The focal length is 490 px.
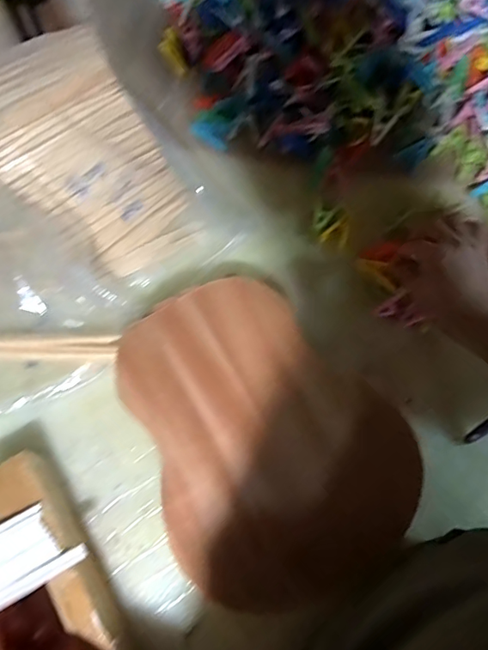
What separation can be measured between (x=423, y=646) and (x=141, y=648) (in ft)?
1.062

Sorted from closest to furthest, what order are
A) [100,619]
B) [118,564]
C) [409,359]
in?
[100,619], [118,564], [409,359]

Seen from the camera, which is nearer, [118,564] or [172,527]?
[172,527]

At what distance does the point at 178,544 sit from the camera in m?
0.438

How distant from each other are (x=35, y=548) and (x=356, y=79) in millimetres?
651

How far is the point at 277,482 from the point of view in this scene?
0.460m

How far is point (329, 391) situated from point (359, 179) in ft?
1.013

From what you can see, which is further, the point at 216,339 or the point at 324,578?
the point at 216,339

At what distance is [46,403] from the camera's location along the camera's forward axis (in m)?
0.543

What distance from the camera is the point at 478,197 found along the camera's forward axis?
63.4cm

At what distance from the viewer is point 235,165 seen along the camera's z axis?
67.6cm

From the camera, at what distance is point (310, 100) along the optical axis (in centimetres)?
66.8

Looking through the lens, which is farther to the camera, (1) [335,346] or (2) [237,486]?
(1) [335,346]

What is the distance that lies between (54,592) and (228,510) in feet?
0.567

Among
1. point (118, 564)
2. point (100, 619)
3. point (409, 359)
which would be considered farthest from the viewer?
point (409, 359)

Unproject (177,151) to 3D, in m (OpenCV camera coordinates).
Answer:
(-0.085, -0.219, 0.653)

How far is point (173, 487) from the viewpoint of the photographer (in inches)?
18.06

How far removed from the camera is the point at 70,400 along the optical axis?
21.33 inches

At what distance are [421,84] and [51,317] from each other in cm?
56.4

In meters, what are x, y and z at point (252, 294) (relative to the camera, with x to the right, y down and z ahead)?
(0.009, -0.031, 0.532)

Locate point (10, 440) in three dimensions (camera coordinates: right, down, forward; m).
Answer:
(-0.262, 0.132, 0.547)

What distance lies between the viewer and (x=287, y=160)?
66.0cm

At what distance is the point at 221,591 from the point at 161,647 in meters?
0.107
